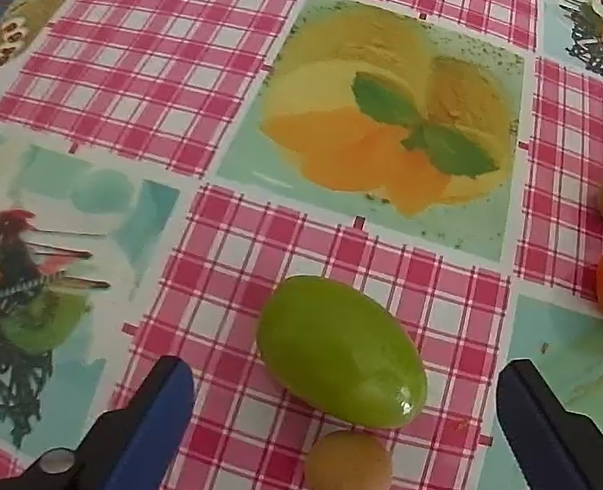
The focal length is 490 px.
[request] is pixel (553, 130) closer than 100 millimeters to the camera
Write 1 for yes and 0 for no.
[reply] 0
[request] distance from camera to pixel (355, 333) in millimetres?
[reply] 132 millimeters.
[request] the green mango seen at (341, 361) further from lens than pixel (217, 144)
Write 1 for yes and 0 for no.
[reply] 0
